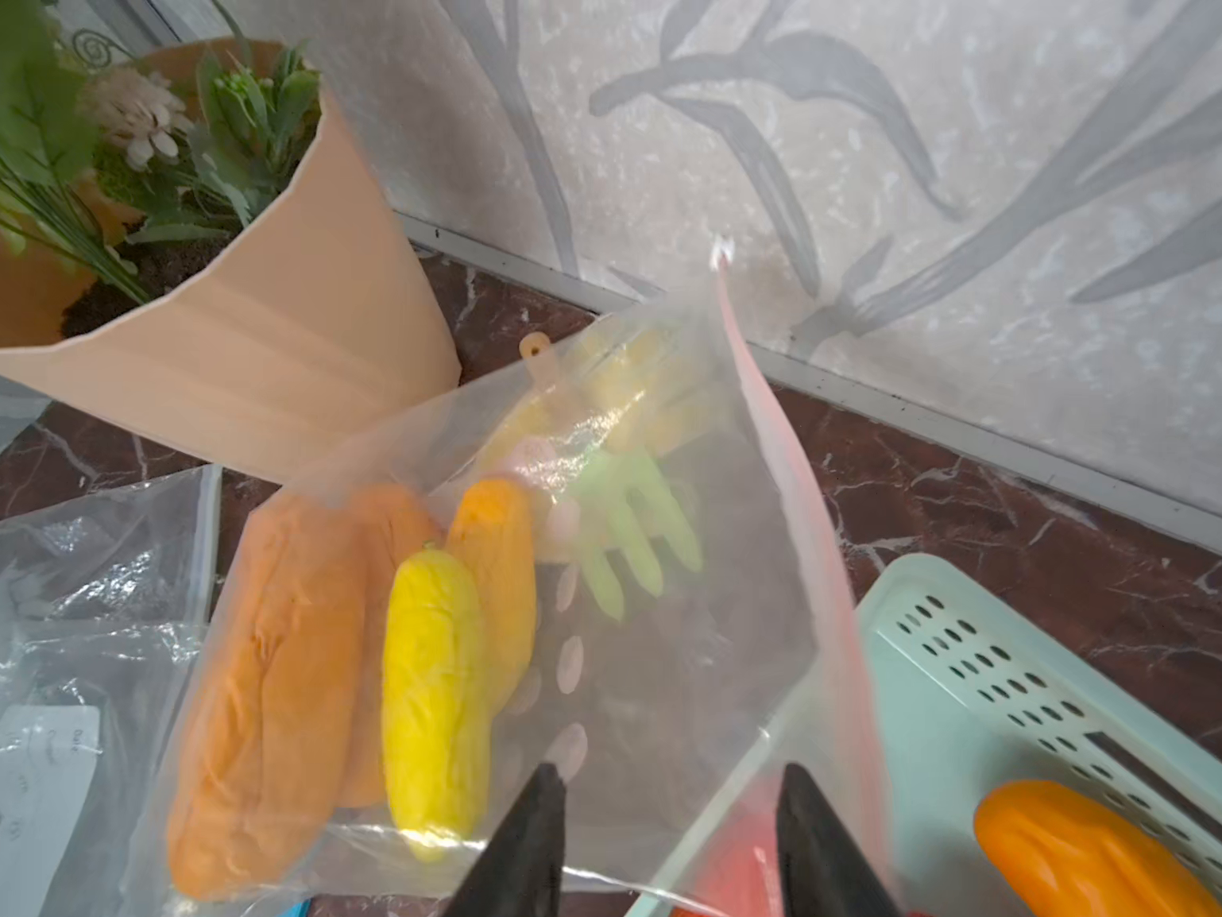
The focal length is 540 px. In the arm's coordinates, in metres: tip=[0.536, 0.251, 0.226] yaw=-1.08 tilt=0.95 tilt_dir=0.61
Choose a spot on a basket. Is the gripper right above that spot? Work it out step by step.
Basket: pixel (997, 709)
Spot straight below the gripper: (731, 782)
Offset right in the image ≈ 0.130 m
Offset up in the image ≈ 0.030 m
Image right, in the arm's axes = (cos(yaw), sin(yaw)) = (cos(-1.08), sin(-1.08)) = (0.471, -0.882)
Image up, in the arm's axes = (-sin(yaw), cos(yaw)) = (0.882, 0.471)
Move = offset right × image right + offset up × image up = 0.130 × (0.471, -0.882) + 0.030 × (0.882, 0.471) = (0.088, -0.101) m
New position = tip + move = (0.536, 0.251) + (0.088, -0.101) = (0.624, 0.150) m
Length of the move = √(0.088² + (-0.101)²) = 0.134 m
Lined up (within 0.02 m)? 0.134 ≥ 0.02, so no
